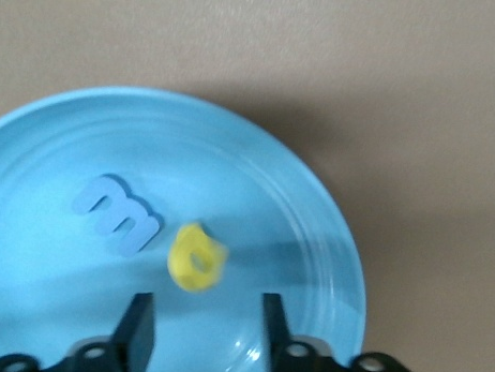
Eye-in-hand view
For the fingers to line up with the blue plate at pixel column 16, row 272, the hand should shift 3.5 inches left.
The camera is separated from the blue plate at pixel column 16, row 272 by 7.4 inches.
